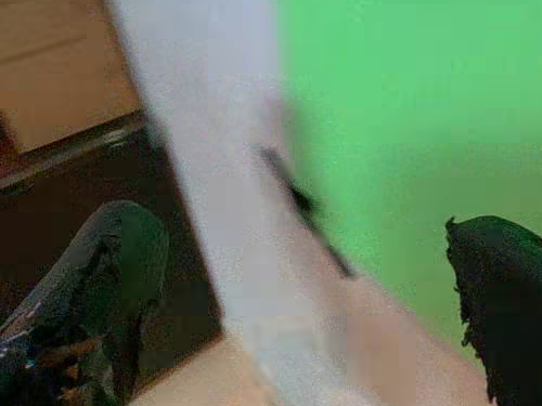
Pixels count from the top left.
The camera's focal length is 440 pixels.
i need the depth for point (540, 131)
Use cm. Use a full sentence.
Point (540, 131) appears at a camera distance of 15.7 cm.
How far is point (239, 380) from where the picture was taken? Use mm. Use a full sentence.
The camera is separated from point (239, 380) by 823 mm.
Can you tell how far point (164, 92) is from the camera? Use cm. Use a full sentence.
Relative to the camera, point (164, 92) sits at a depth of 52.1 cm.
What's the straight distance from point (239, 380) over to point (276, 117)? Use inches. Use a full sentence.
The segment joining point (239, 380) and point (276, 117) has a length of 25.1 in.
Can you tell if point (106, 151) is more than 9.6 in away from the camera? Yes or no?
Yes.
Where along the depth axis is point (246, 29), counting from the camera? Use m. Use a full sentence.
The distance from the camera to point (246, 29) is 0.306 m.
